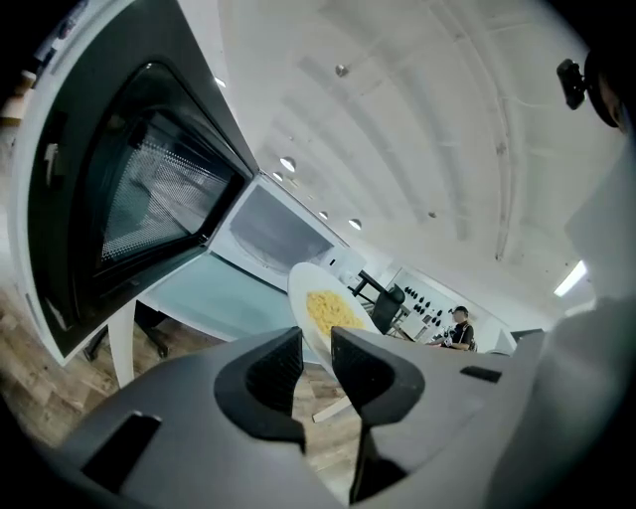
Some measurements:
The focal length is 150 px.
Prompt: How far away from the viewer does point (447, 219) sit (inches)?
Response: 131.3 in

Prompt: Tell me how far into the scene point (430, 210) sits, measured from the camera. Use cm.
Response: 356.8 cm

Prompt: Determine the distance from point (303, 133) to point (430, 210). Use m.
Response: 4.307 m

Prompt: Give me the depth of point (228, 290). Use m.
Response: 0.300 m

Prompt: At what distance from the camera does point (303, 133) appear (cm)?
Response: 374.5 cm

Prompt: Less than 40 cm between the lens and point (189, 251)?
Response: Yes

